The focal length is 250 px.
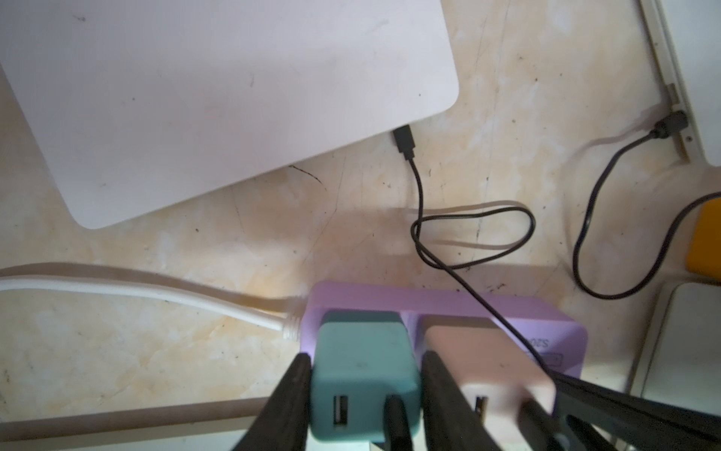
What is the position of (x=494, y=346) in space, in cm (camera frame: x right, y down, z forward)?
(5.6, 4.9, 10.7)

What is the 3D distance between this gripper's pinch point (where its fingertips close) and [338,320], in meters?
0.028

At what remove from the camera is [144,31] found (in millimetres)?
118

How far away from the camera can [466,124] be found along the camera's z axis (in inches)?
5.84

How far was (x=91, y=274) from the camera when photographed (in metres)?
0.147

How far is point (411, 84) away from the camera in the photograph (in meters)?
0.130

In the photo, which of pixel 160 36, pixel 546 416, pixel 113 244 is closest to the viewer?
pixel 546 416

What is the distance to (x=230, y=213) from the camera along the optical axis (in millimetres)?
147

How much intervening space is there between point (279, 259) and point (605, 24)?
0.229 metres

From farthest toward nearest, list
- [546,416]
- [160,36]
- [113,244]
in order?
1. [113,244]
2. [160,36]
3. [546,416]

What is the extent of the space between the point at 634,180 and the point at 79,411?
37.7 centimetres

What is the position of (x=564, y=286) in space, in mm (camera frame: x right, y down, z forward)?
(134, 39, 168)

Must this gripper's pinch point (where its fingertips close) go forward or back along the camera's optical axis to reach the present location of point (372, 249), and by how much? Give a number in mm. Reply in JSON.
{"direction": "forward", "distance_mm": 60}

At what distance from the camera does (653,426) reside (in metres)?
0.108

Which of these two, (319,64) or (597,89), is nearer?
(319,64)

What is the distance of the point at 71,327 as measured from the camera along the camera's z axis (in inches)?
5.93

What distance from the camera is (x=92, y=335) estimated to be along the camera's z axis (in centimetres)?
15.2

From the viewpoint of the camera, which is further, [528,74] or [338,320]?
[528,74]

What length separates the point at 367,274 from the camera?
157 millimetres

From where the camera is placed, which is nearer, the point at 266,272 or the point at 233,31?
the point at 233,31

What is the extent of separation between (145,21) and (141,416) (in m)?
0.212

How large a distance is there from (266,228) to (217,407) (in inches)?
4.57

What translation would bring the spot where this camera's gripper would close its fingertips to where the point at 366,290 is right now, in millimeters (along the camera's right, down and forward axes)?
(2, -13, 54)

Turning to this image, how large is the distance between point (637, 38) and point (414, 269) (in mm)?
182

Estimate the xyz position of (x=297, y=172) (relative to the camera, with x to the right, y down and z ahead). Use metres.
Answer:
(-0.038, -0.027, 0.146)

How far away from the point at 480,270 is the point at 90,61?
231 mm

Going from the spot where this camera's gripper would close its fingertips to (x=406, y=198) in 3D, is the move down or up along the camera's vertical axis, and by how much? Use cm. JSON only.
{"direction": "up", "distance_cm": 6.5}
